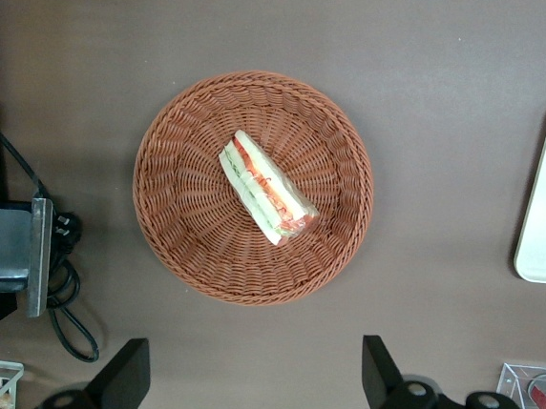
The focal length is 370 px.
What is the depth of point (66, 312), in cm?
52.8
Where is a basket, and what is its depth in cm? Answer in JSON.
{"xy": [173, 211], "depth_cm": 48.7}
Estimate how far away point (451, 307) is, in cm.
55.4
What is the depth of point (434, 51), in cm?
47.7
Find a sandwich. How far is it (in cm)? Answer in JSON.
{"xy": [268, 189], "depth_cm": 40.7}
